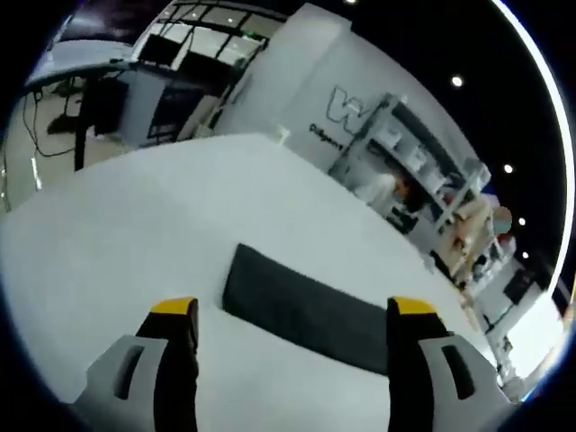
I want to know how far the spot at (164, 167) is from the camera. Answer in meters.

0.23 metres

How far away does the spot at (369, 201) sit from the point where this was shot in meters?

1.37 metres

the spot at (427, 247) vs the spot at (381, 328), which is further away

the spot at (427, 247)

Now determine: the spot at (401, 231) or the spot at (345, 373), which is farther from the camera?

the spot at (401, 231)

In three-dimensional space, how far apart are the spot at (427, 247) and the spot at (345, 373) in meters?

2.59 metres

